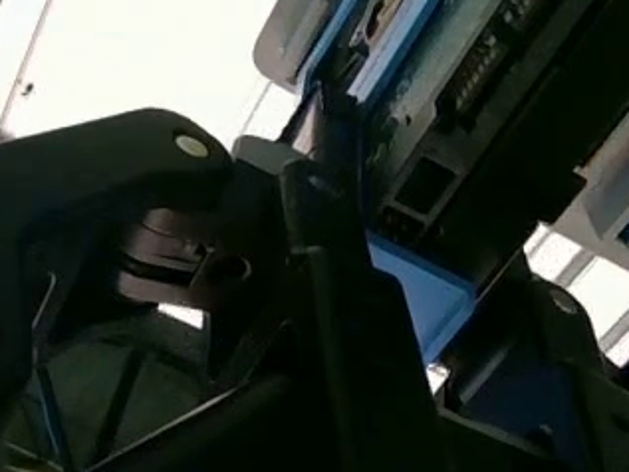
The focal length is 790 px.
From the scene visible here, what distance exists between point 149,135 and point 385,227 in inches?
1.64

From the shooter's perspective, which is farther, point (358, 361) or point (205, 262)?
point (205, 262)

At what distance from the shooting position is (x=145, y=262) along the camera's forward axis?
108 millimetres

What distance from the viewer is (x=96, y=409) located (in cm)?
145.9

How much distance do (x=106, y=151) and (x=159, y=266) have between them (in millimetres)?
17

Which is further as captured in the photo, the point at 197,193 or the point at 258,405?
the point at 197,193

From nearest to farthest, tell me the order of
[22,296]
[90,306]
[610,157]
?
[22,296], [90,306], [610,157]

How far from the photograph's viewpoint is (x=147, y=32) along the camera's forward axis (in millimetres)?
301

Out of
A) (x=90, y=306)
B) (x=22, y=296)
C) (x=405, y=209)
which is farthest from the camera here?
(x=405, y=209)

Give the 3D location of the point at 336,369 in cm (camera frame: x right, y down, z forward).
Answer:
(0.2, 1.4, 8.2)

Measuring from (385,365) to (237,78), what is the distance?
23.8 cm

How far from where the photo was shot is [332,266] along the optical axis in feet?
0.323

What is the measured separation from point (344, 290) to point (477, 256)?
1.60 inches

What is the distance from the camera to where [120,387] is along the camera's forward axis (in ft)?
4.564

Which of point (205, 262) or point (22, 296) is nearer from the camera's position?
point (22, 296)

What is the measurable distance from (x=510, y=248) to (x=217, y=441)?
0.067 m

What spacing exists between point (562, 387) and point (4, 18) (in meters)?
0.270

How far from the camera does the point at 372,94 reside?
0.505ft

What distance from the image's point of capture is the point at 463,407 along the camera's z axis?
0.127m

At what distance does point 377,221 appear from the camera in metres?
0.129

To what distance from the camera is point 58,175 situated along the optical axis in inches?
3.74

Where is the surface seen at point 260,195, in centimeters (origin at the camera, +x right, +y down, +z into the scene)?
(-0.8, -0.6, 11.6)

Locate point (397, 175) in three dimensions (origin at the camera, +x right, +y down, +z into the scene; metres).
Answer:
(0.013, -0.010, 0.125)
